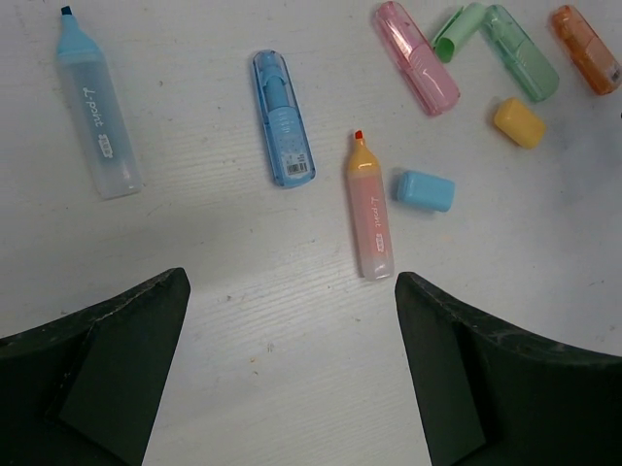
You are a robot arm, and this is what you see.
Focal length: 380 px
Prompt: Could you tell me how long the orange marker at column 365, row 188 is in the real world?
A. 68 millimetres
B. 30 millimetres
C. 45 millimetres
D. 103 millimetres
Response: D. 103 millimetres

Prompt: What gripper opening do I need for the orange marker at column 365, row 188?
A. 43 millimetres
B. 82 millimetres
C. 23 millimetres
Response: C. 23 millimetres

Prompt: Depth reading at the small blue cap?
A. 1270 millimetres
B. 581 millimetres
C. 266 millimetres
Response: C. 266 millimetres

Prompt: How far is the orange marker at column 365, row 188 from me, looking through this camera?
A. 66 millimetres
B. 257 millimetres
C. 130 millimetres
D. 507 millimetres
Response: B. 257 millimetres

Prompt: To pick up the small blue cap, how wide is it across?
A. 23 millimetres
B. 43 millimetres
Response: A. 23 millimetres

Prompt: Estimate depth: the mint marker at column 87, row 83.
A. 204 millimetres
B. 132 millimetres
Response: A. 204 millimetres

